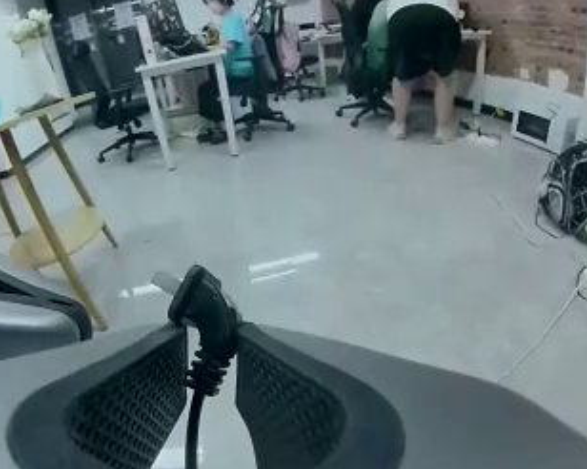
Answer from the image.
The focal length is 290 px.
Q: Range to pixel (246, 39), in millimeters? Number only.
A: 1892
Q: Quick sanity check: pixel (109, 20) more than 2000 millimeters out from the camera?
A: yes
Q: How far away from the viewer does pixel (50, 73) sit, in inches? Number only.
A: 25.7
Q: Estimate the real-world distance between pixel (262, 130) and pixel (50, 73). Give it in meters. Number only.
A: 2.006
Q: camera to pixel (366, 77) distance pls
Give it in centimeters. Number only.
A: 227.2
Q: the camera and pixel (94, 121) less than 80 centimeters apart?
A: no
